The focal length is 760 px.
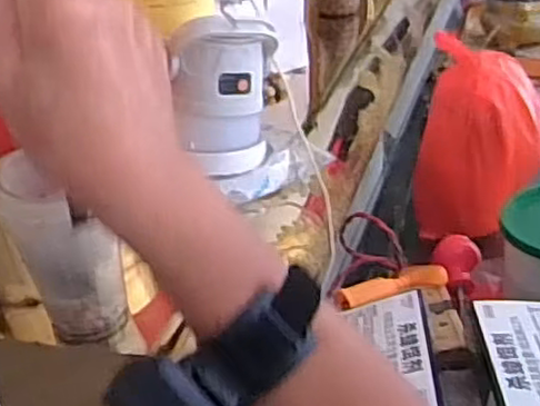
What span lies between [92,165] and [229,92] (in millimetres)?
279

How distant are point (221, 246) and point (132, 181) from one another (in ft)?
0.153

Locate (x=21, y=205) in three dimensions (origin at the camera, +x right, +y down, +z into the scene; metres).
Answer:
(-0.134, 0.002, 0.425)

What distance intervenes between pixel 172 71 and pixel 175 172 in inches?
10.21

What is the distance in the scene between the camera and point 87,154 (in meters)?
0.314

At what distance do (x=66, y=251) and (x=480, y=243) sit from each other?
438mm

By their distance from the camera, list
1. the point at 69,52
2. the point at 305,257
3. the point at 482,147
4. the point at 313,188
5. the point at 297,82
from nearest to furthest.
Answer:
the point at 69,52 < the point at 305,257 < the point at 313,188 < the point at 482,147 < the point at 297,82

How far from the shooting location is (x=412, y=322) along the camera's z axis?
57.3 cm

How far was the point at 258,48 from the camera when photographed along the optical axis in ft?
1.940

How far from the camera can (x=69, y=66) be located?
30.6 cm

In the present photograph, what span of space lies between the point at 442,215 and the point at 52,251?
1.574 ft

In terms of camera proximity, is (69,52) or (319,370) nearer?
(69,52)

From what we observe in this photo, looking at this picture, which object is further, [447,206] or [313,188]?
[447,206]

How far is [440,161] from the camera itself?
0.783 meters

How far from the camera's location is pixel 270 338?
0.333m

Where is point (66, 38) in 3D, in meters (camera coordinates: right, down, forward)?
(-0.077, -0.062, 0.304)

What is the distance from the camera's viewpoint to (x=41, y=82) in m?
0.306

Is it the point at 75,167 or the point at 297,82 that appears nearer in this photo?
the point at 75,167

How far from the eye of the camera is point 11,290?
0.517m

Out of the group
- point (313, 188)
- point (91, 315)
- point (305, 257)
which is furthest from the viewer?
point (313, 188)

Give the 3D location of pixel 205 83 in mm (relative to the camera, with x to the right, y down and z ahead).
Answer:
(-47, -87, 578)

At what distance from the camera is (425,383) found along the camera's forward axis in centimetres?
50.2

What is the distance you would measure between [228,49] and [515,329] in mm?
293
